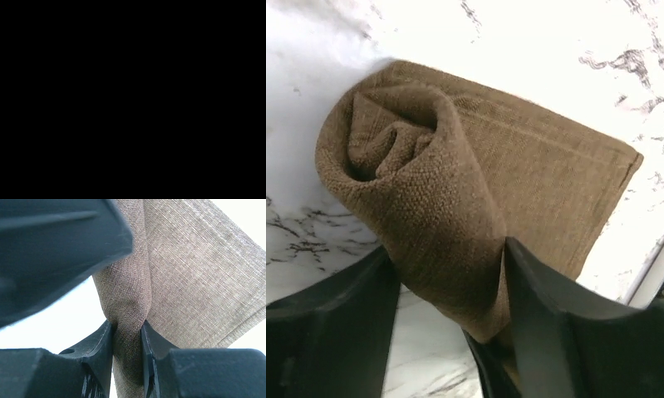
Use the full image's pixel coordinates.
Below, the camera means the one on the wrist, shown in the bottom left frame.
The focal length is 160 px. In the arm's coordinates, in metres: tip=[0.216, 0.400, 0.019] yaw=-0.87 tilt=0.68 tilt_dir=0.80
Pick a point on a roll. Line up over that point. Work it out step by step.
Roll: pixel (125, 294)
Going straight down, the gripper lands at: (127, 320)
Gap right in the image ~ 0.002 m
Gap up in the image ~ 0.029 m
Image right, in the arm's axes = (cos(yaw), sin(yaw)) = (cos(-0.87), sin(-0.87)) = (0.645, -0.764)
Image up, in the arm's axes = (-sin(yaw), cos(yaw)) = (0.764, 0.645)
Move = gap right * image right + gap up * image up = 0.002 * (0.645, -0.764) + 0.029 * (0.764, 0.645) = (0.023, 0.017) m
Goal = tip + move = (0.216, 0.400) + (0.023, 0.017) = (0.239, 0.417) m
Distance to move = sqrt(0.023**2 + 0.017**2) = 0.029 m
Lined up before moving (within 0.02 m)? 0.029 >= 0.02, so no
